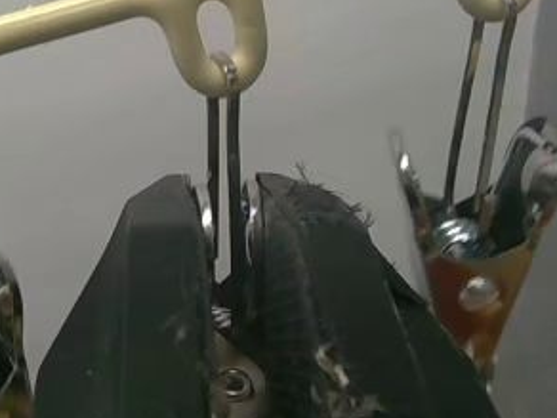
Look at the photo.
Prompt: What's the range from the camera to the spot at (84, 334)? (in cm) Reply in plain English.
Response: 7.0 centimetres from the camera.

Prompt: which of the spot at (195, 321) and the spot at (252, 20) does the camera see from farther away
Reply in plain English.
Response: The farther one is the spot at (252, 20).

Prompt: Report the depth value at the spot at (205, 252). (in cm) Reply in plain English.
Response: Depth: 8.1 centimetres.

